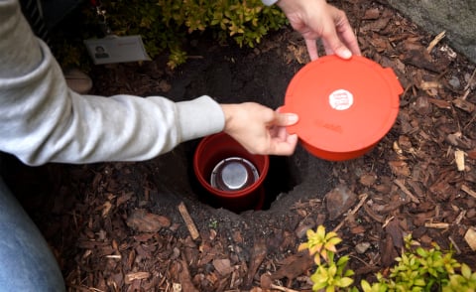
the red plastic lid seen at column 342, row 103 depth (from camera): 95.1 cm
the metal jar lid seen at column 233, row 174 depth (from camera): 134.6 cm
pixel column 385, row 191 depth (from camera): 105.2 cm
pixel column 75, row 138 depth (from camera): 84.3 cm
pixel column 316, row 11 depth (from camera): 98.5 cm
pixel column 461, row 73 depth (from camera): 111.8 cm
